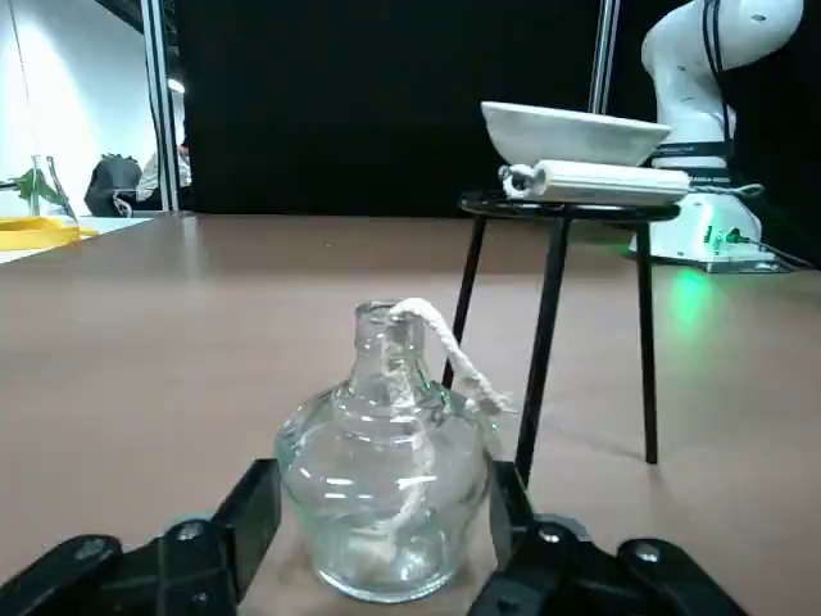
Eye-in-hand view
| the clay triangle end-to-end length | 0.06 m |
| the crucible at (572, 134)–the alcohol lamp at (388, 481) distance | 0.12 m |
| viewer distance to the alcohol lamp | 0.14 m |
